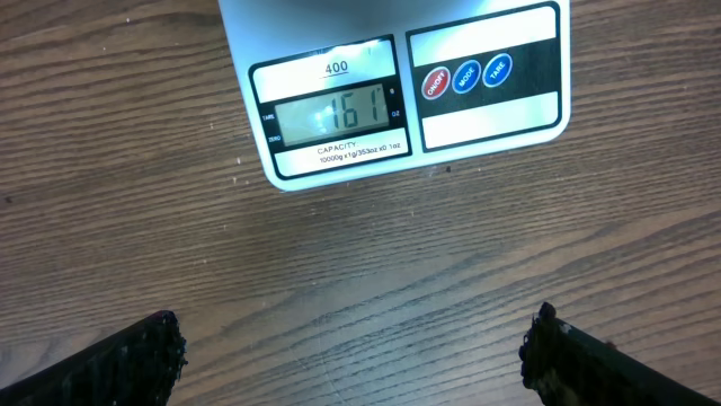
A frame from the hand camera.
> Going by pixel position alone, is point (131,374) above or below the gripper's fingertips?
below
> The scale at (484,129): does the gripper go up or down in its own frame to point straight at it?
up
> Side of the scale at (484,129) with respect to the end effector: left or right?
right
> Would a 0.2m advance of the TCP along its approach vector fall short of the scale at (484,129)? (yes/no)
no
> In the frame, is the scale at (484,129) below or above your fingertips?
above
